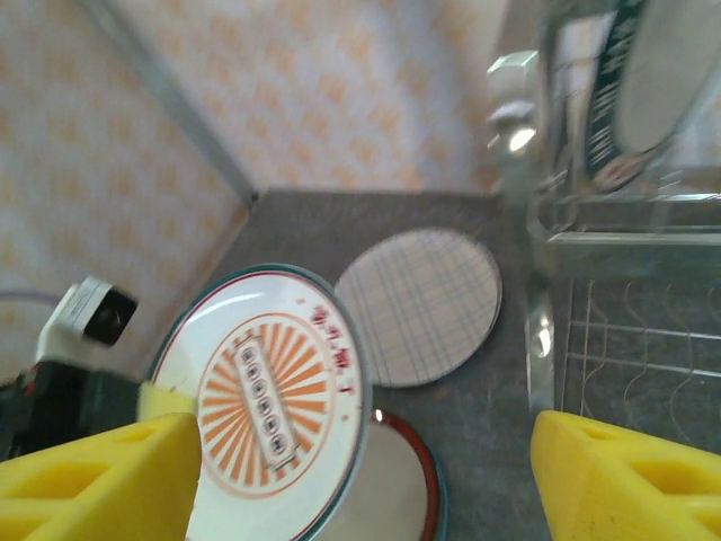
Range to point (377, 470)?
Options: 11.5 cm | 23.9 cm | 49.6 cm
49.6 cm
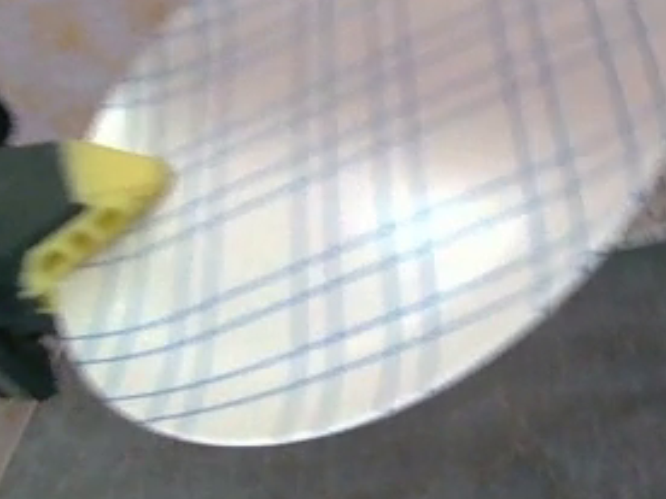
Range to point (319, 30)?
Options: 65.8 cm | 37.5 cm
37.5 cm
